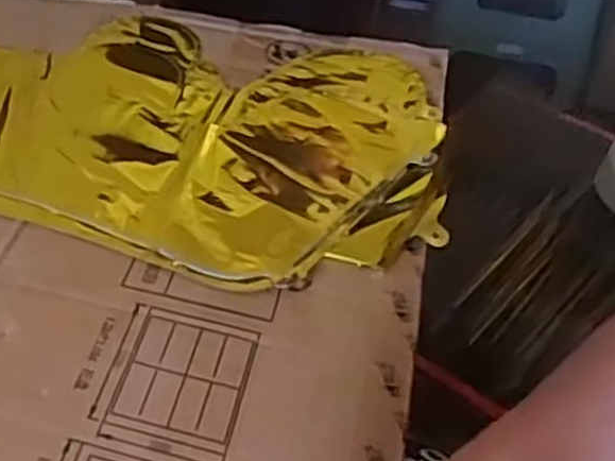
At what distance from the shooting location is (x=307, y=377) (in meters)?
0.449

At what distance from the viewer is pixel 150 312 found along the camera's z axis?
463 millimetres

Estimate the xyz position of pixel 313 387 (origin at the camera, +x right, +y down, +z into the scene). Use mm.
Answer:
(3, 83, 446)

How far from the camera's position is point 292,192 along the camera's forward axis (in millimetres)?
536

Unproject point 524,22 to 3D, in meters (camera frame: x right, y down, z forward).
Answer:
(0.554, -0.535, 2.131)

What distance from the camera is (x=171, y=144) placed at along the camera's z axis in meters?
0.552

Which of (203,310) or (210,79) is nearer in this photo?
(203,310)

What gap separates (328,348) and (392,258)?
3.28 inches

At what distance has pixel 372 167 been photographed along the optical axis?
0.581 m

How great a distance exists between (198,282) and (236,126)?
0.148 metres

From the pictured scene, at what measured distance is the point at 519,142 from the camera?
1.014 m

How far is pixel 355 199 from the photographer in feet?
1.786

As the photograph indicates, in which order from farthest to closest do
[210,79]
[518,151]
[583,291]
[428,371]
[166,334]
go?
[518,151], [583,291], [428,371], [210,79], [166,334]

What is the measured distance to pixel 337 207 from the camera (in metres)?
0.531

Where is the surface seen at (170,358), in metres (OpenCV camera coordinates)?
(-0.075, 0.069, 0.444)

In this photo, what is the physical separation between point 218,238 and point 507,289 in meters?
0.409

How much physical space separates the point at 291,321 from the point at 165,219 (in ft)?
0.343

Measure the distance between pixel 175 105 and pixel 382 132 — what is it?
0.503ft

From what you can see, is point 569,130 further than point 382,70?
Yes

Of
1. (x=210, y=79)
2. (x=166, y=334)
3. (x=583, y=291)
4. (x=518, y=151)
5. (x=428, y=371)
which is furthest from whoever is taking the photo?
(x=518, y=151)

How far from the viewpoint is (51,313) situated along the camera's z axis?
451 mm

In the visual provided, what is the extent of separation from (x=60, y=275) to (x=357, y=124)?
24.8cm

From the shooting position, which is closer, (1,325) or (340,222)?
(1,325)
